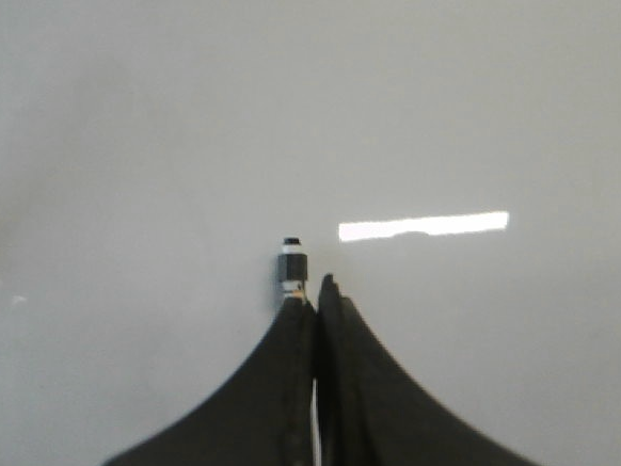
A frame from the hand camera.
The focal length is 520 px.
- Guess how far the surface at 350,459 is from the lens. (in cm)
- 7.1 centimetres
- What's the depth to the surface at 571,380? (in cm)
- 42.8 centimetres
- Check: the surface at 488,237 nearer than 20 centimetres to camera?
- No
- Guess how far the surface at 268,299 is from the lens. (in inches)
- 17.1 inches
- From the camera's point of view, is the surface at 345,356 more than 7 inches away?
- No
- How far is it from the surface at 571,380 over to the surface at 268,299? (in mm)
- 255 millimetres
